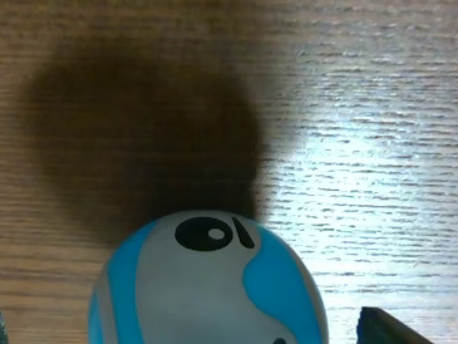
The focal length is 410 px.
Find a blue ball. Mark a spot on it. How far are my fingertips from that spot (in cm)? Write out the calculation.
Where the fingertips would meet: at (171, 331), depth ≈ 9.5 cm
Blue ball: at (210, 334), depth ≈ 7.7 cm
Ahead = object depth - fingertip depth = 7.7 - 9.5 = -1.8 cm
Right of the fingertips ≈ 0.7 cm
Down from the fingertips ≈ -0.6 cm
Distance = √(ahead² + right² + down²) = √((-1.8)² + 0.7² + (-0.6)²) = 2.0 cm
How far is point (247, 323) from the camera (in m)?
0.078
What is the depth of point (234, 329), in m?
0.078
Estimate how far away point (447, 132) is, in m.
0.104
